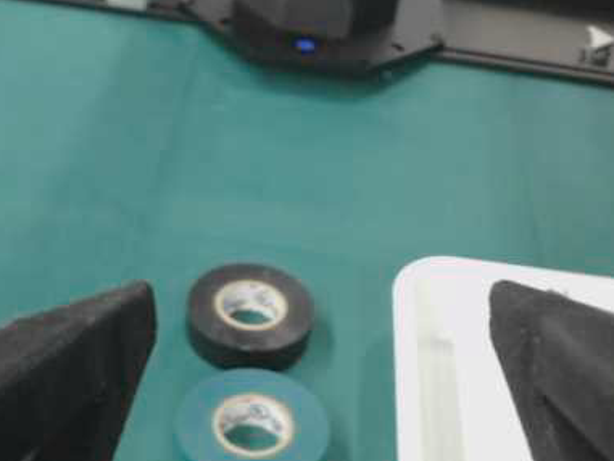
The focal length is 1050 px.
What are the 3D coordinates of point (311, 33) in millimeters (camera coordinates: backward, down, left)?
(-760, -142, -4)

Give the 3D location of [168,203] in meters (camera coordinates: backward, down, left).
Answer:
(-0.614, -0.015, 0.081)

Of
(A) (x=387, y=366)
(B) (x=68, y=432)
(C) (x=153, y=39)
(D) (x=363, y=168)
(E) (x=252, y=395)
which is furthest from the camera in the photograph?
(C) (x=153, y=39)

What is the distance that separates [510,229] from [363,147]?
115 millimetres

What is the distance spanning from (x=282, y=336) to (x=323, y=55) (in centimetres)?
29.2

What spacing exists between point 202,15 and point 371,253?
10.23 inches

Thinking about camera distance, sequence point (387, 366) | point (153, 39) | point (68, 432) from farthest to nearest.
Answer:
point (153, 39), point (387, 366), point (68, 432)

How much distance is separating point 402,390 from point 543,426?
34.0 cm

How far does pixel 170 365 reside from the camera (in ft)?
1.689

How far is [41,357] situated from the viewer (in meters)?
0.114

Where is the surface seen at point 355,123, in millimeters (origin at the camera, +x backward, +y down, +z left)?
(-712, -73, -33)

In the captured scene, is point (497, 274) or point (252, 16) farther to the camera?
point (252, 16)

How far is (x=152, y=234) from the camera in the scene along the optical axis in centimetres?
59.1

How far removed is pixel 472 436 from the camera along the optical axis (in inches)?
19.75

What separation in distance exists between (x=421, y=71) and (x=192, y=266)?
292 millimetres

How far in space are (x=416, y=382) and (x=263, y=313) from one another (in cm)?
10.3

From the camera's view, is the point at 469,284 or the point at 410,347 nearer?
the point at 410,347

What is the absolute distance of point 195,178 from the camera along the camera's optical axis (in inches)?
25.11

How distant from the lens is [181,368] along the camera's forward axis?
1.686 feet

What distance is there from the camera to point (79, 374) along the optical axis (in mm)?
124

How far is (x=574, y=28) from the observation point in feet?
2.934

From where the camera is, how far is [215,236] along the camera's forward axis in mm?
597
